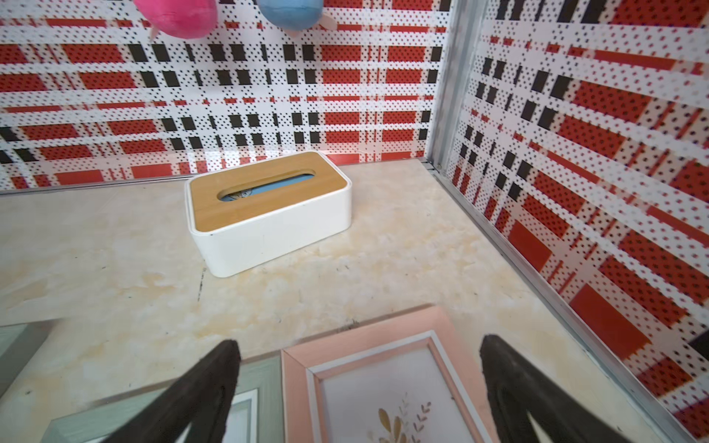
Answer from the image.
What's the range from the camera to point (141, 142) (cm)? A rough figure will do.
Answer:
About 44 cm from the camera.
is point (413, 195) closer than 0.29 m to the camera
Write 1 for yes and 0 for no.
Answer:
0
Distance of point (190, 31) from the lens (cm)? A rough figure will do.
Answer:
Depth: 30 cm.
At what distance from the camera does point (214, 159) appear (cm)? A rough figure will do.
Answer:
48 cm, roughly.
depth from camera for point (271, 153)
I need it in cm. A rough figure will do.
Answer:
Depth: 50 cm.
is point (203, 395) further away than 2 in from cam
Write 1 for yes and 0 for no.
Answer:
1
